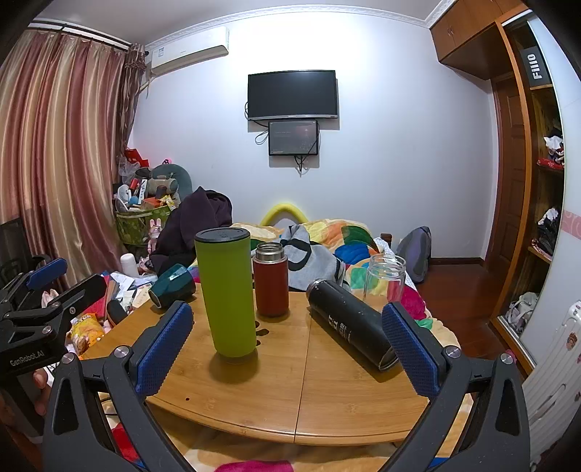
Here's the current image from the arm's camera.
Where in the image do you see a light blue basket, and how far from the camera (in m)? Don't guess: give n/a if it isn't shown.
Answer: n/a
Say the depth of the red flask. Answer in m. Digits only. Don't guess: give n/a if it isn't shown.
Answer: 0.37
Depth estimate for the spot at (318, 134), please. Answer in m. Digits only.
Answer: 1.68
